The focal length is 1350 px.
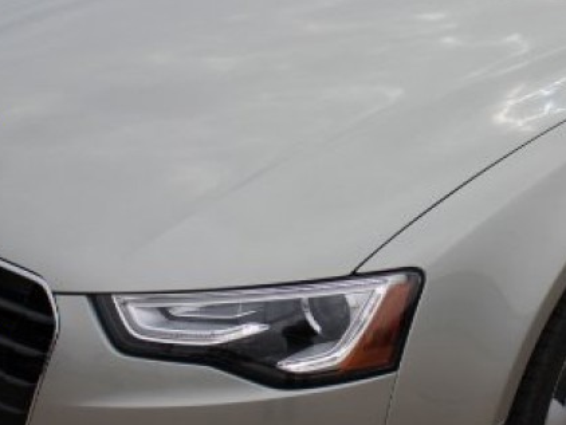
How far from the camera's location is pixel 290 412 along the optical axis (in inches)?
84.1

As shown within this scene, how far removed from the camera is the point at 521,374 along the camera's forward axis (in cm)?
229

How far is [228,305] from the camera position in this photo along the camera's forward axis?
2.16m

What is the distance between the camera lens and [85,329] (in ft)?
7.12

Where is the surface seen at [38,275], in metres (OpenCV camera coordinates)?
(-0.39, 0.10, 2.21)

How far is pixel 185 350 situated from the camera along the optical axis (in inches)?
84.8

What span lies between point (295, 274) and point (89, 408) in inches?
15.3

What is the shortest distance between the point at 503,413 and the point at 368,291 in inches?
13.6

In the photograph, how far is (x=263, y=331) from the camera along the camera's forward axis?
215 cm

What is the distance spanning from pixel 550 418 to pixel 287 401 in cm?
60

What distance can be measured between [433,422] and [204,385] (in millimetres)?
380

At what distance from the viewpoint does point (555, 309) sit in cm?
238

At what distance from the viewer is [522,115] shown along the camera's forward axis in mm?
2482

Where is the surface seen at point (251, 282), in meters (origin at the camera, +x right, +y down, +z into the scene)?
(-0.05, 0.11, 2.15)

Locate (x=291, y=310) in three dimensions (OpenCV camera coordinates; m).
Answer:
(0.01, 0.16, 2.15)

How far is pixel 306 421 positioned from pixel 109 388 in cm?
31

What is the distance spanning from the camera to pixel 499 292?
2233 millimetres
